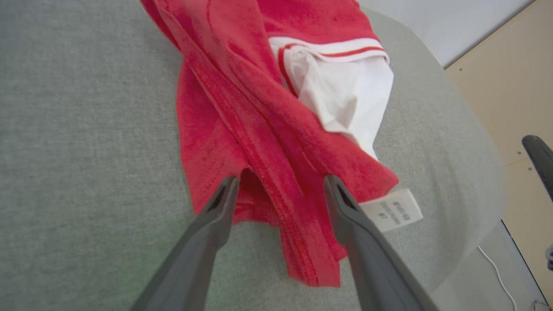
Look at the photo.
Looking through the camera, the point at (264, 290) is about 11.2cm away.
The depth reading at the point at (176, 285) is 5.7cm.
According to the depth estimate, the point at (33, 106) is 10.0cm from the camera.
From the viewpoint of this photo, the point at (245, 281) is 11.0cm away.
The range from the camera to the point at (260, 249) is 12.0cm.
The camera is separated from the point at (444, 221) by 22.3cm.
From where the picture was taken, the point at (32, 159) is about 9.1cm away.
